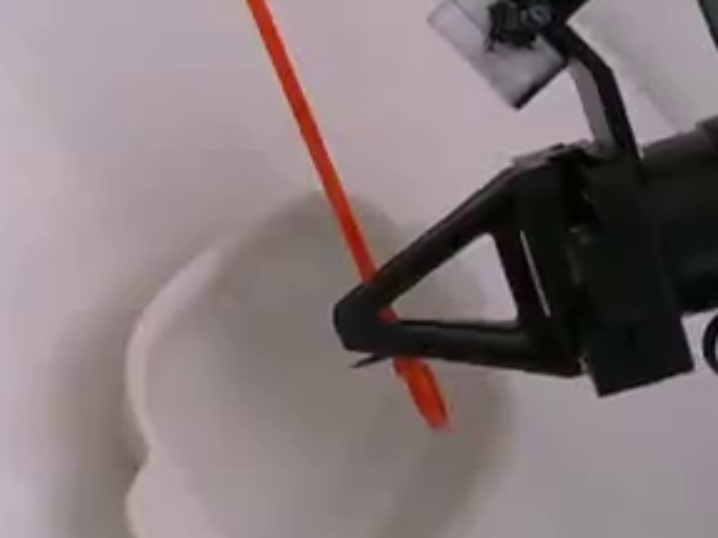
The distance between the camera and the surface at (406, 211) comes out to 54.4 cm.
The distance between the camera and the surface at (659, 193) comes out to 30.1 cm.
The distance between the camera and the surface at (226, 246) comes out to 37.7 cm.
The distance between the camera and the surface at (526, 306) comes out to 31.9 cm.
